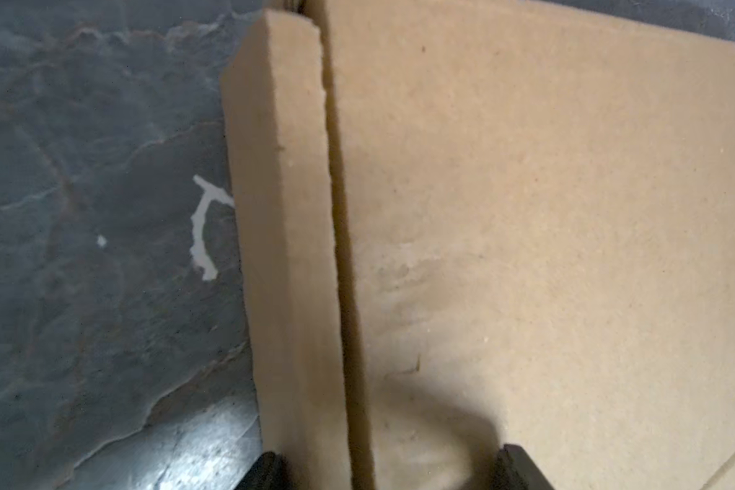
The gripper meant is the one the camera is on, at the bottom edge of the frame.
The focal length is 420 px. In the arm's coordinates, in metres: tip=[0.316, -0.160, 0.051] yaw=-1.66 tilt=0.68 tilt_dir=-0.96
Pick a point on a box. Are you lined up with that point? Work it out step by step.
Box: at (525, 183)
Where the gripper would land if lowered vertically: (386, 480)
Gap right in the picture ≈ 0.031 m
Gap up in the picture ≈ 0.063 m
Picture right, in the arm's axes = (cos(yaw), sin(yaw)) = (cos(-1.66), sin(-1.66)) = (-0.089, -0.996)
Picture up, in the arm's axes = (-sin(yaw), cos(yaw)) = (0.996, -0.089)
Move = gap right * picture right + gap up * picture up = 0.031 * (-0.089, -0.996) + 0.063 * (0.996, -0.089) = (0.060, -0.036) m
Target = tip + move = (0.316, -0.160) + (0.060, -0.036) = (0.376, -0.196) m
Length of the move = sqrt(0.060^2 + (-0.036)^2) = 0.070 m
Lined up (within 0.02 m)? 0.070 >= 0.02, so no
